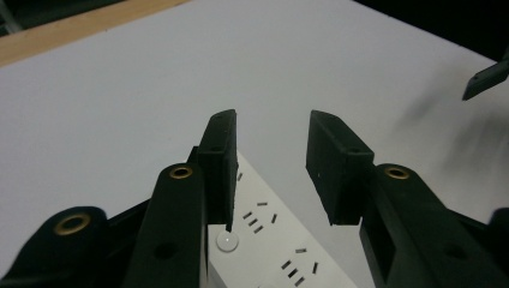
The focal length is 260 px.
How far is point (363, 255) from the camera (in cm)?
20.9
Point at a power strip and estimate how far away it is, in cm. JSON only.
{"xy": [268, 256], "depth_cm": 17.3}
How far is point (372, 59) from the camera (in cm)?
39.0
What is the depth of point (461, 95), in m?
0.357
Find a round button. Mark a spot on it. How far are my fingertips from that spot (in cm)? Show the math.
Where the fingertips would meet: at (277, 148), depth: about 11.2 cm
Round button: at (227, 240), depth: about 17.5 cm
Forward = object depth - fingertip depth = 17.5 - 11.2 = 6.3 cm
Right of the fingertips: about -2.8 cm
Down from the fingertips: about 6.3 cm
Distance = sqrt(forward^2 + right^2 + down^2) = sqrt(6.3^2 + (-2.8)^2 + 6.3^2) = 9.3 cm
